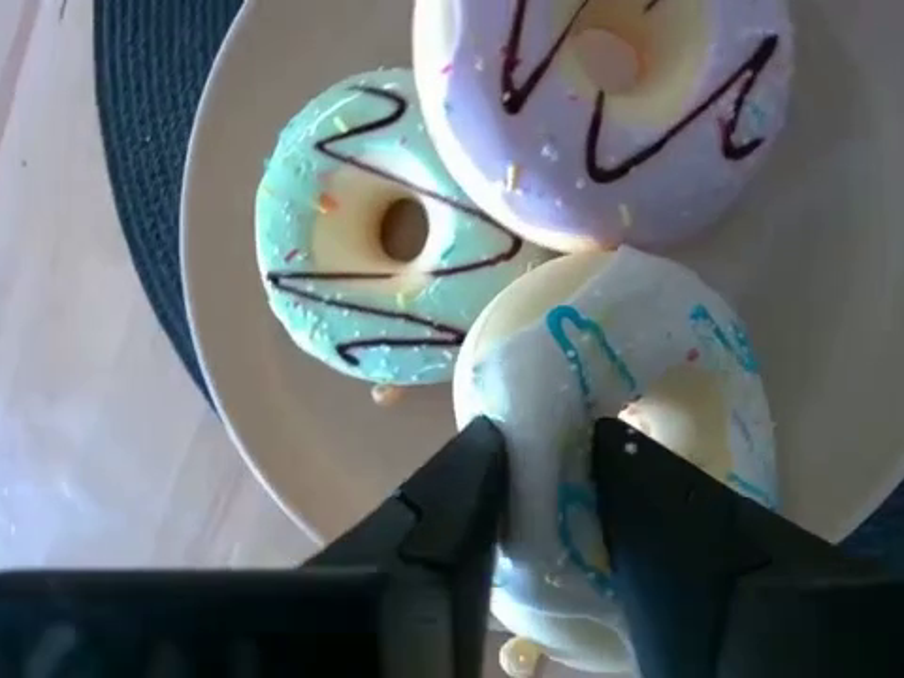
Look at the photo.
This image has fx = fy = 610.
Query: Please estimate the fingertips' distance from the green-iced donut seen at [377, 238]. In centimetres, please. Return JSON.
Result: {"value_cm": 7.4}
